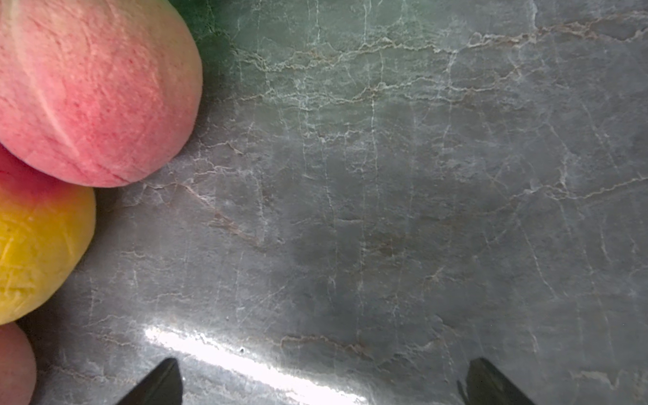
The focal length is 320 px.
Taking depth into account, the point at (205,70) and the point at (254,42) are 1 inch apart.
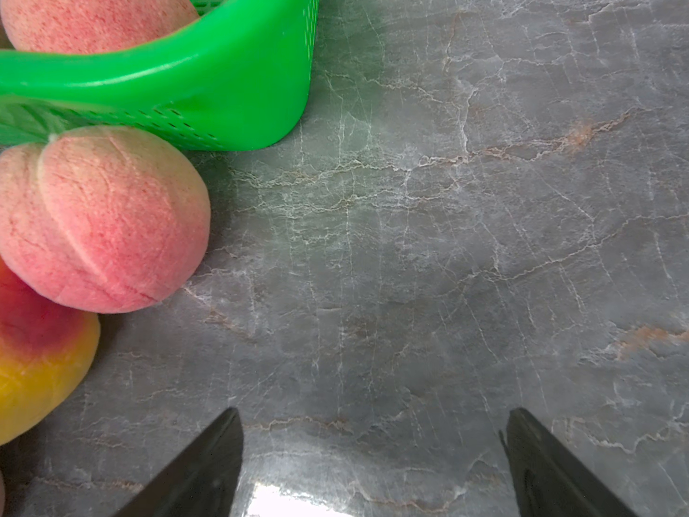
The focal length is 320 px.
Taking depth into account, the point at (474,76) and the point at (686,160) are 5 inches apart.
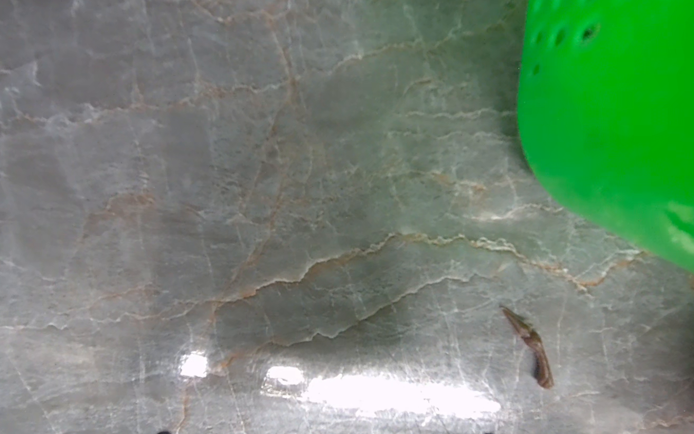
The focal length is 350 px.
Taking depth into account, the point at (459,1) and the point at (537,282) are 3 inches apart.
